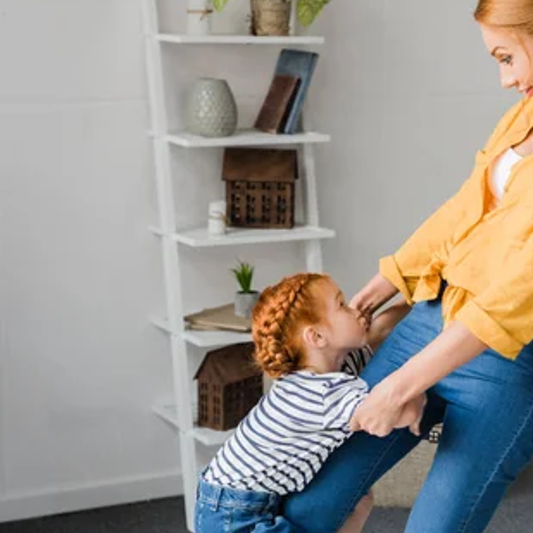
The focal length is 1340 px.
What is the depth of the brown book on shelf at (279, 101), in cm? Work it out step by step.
Edges: (286, 75), (267, 133)
Real size ≈ 16.5 cm
Size in pixels = √((286 − 267)² + (133 − 75)²) = 61 px
Distance = focal length × real size ÷ size in pixels = 1340 × 16.5 ÷ 61 = 362.5 cm
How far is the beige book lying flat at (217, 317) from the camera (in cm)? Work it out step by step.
Edges: (184, 317), (250, 320)
Real size ≈ 17.8 cm
Size in pixels = √((250 − 184)² + (320 − 317)²) = 66 px
Distance = focal length × real size ÷ size in pixels = 1340 × 17.8 ÷ 66 = 361.4 cm
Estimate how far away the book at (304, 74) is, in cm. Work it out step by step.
Edges: (303, 50), (282, 132)
Real size ≈ 22.7 cm
Size in pixels = √((303 − 282)² + (132 − 50)²) = 85 px
Distance = focal length × real size ÷ size in pixels = 1340 × 22.7 ÷ 85 = 357.9 cm
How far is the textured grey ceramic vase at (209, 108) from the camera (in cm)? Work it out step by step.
Edges: (212, 78), (212, 137)
Real size ≈ 15.6 cm
Size in pixels = 137 − 78 = 59 px
Distance = focal length × real size ÷ size in pixels = 1340 × 15.6 ÷ 59 = 354.3 cm
